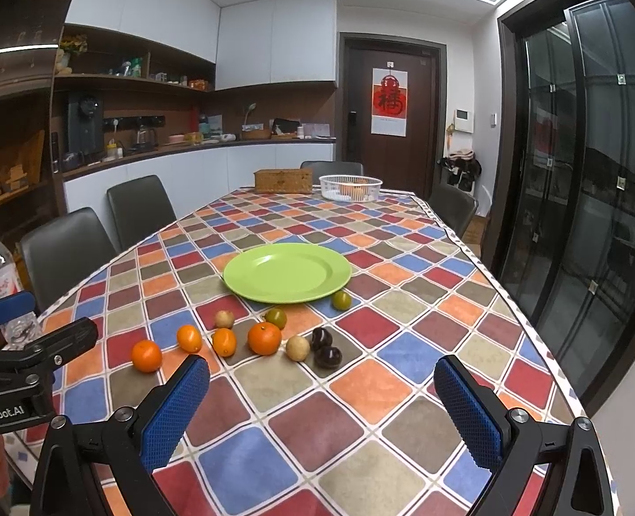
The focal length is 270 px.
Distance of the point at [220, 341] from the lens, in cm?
Estimated at 28.9 cm.

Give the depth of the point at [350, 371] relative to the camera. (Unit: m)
I'd estimate 0.281 m.

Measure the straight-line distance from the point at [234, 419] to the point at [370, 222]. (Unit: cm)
roughly 66.9 cm

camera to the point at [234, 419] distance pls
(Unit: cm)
Roughly 21.7 cm from the viewpoint.

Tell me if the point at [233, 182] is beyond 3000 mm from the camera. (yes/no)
no

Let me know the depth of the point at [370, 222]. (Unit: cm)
Maybe 79.0 cm.

